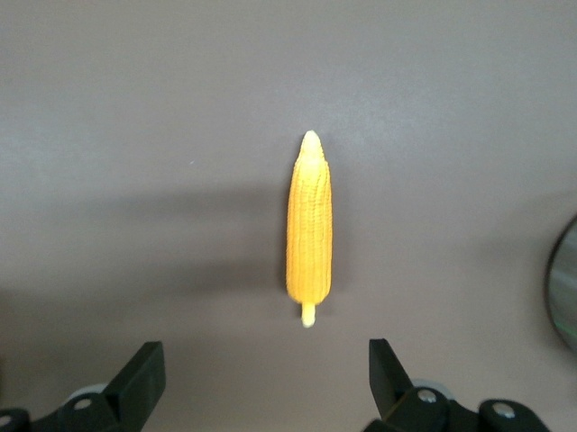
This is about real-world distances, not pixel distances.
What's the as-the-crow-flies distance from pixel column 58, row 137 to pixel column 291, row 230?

27.8 cm

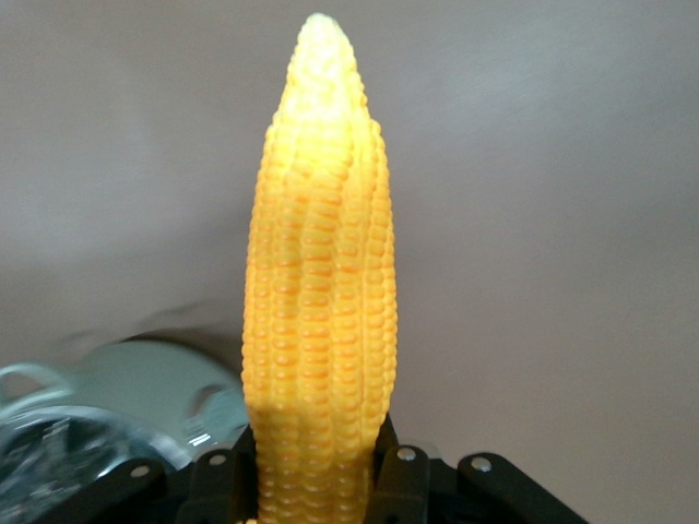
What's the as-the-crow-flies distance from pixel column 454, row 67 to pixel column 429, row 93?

3.0 cm

